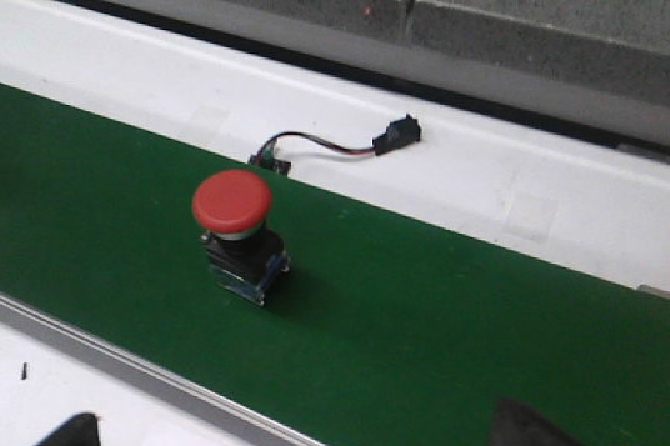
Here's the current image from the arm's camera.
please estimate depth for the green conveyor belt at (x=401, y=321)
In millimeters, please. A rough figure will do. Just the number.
332
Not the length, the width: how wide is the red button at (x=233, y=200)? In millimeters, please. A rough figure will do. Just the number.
36
